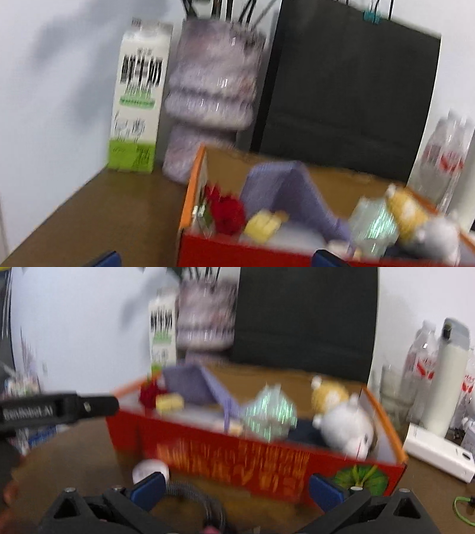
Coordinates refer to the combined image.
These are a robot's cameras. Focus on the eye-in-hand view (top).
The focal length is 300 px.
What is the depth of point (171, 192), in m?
0.412
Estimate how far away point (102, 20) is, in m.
0.475
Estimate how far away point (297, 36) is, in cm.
37.5
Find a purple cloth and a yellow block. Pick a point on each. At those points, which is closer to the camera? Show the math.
Purple cloth: at (284, 187), depth ≈ 27.9 cm
Yellow block: at (266, 225), depth ≈ 24.5 cm
Comparison: 24.5 < 27.9
Closer: yellow block
